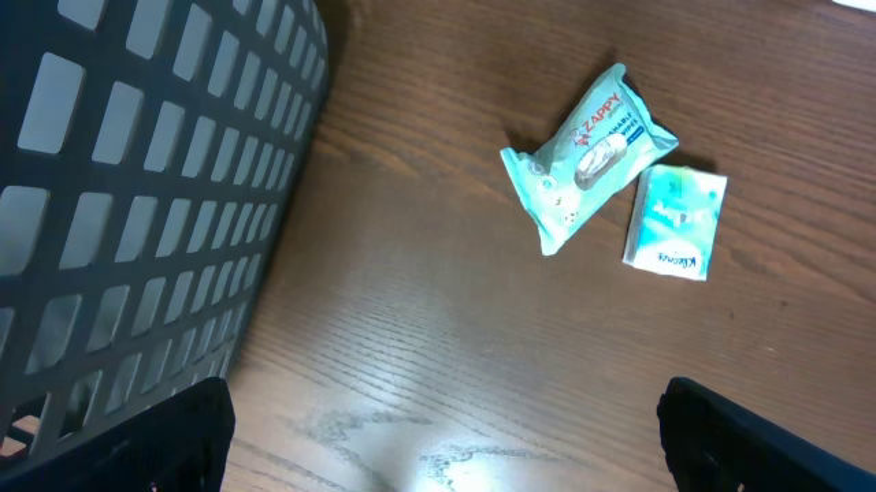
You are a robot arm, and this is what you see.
Measured along the approach axis, the fingertips are short of the teal tissue pack near (679, 196) by 21.9 cm.
To face the packet near (609, 141) head-on, the hand should translate 11.2 cm right and 0.5 cm up.
Projected onto the approach axis, the distance from the fingertips to the packet near (609, 141) comes to 22.8 cm.
The left/right gap between the gripper fingers and the teal tissue pack near (679, 196) measures 16.3 cm right.
